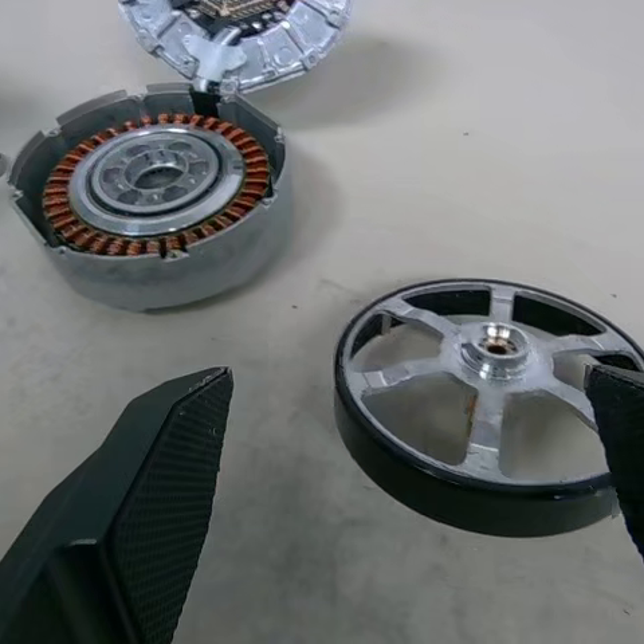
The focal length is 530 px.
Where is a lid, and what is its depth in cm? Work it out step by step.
Location: (230, 46)
Edge pixels: (142, 46), (333, 46)
Size in the image = 333 − 142 = 191 px
Real size ≈ 7.3 cm
Depth = focal length × real size / size in the image = 530 × 7.3 / 191 = 20.3 cm
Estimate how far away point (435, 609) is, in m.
0.127
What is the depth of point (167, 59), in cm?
20.4
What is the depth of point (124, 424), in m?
0.073
